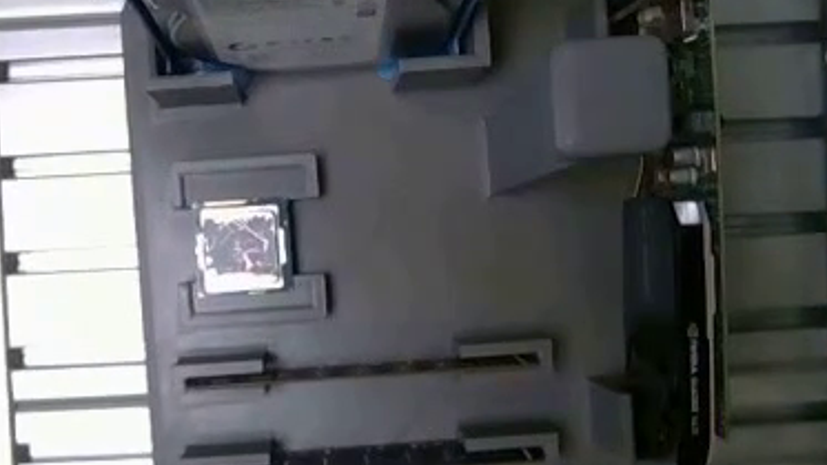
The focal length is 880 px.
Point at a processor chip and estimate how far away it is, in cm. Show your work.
Pixel: (242, 257)
Edge pixels: (196, 249), (287, 249)
Span in pixels = 287 − 196 = 91 px
Real span ≈ 3.5 cm
Distance from the camera = focal length × real span ÷ span in pixels = 880 × 3.5 ÷ 91 = 33.8 cm
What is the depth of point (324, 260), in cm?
35.3
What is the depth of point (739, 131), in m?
0.363
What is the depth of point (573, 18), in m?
0.346
